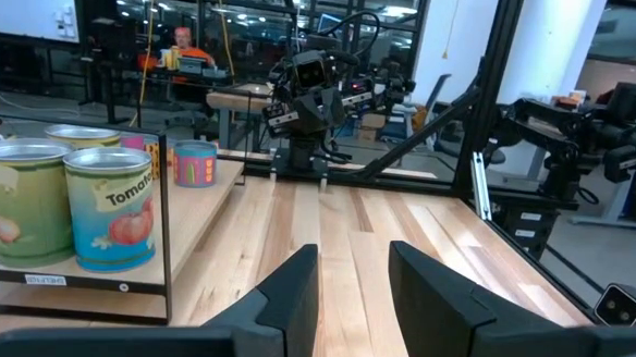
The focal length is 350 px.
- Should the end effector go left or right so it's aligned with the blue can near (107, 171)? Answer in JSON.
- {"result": "left"}
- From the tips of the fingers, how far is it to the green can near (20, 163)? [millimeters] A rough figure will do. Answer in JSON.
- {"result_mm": 305}
